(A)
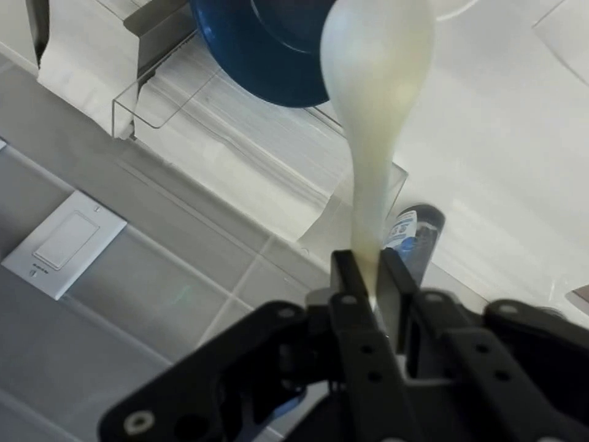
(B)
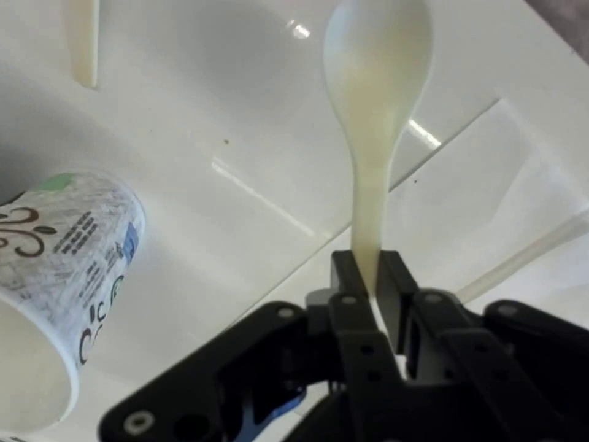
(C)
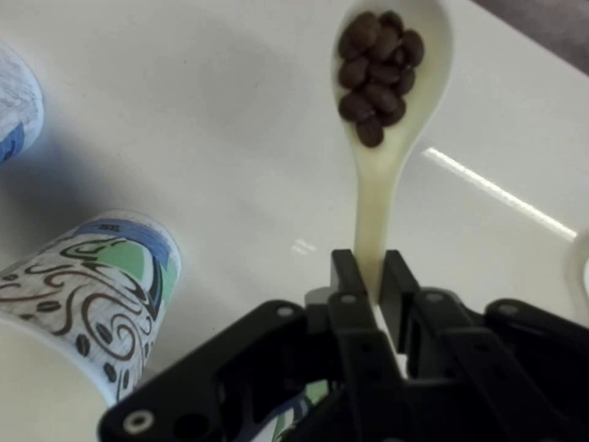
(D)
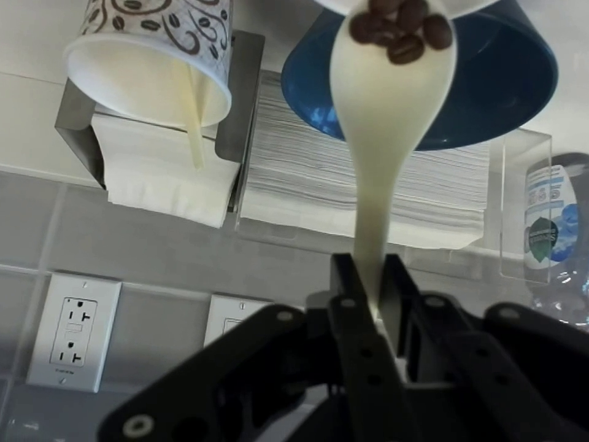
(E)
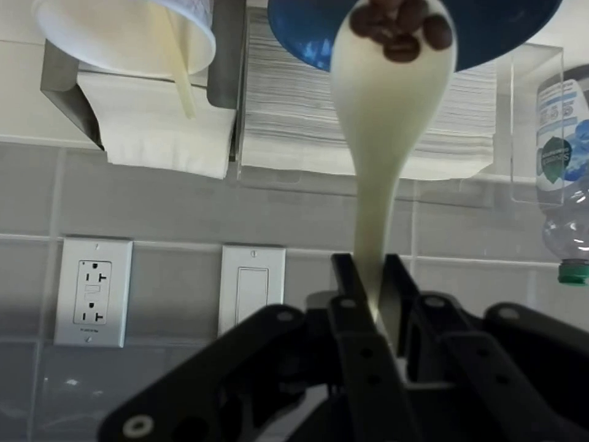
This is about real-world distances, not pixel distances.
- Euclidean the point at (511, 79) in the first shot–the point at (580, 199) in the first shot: 16 cm
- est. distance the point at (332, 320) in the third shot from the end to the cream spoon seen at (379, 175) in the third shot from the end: 6 cm
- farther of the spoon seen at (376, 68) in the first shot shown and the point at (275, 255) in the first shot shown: The point at (275, 255) in the first shot shown
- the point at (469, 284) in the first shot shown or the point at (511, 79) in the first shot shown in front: The point at (511, 79) in the first shot shown
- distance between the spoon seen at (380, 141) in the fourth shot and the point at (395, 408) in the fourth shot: 10 cm
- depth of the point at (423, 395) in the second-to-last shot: 9 cm
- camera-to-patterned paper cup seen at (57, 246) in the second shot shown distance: 18 cm
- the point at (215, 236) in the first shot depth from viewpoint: 55 cm
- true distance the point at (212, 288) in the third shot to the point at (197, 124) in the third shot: 10 cm
